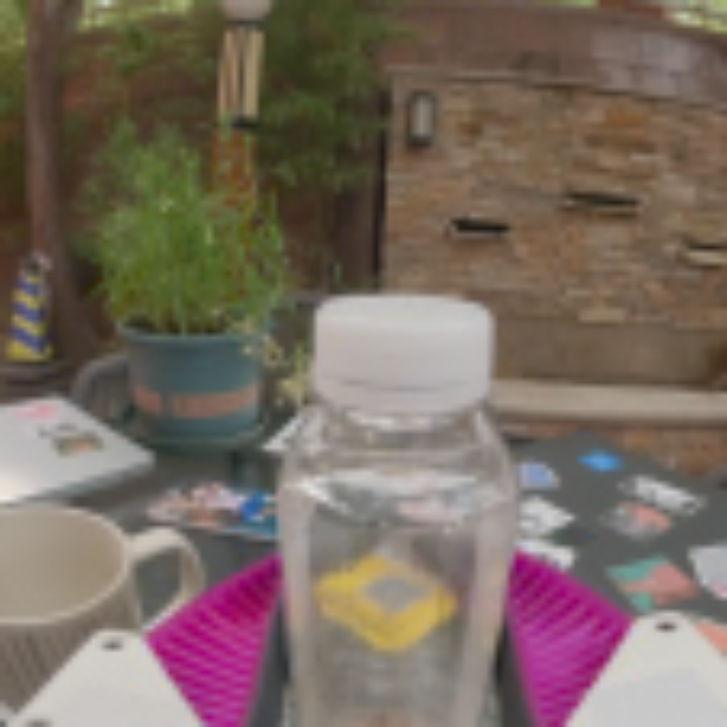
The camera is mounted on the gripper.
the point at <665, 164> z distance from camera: 2.84 m
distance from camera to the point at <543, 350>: 3.18 m
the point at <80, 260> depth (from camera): 2.97 m
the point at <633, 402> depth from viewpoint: 1.59 m
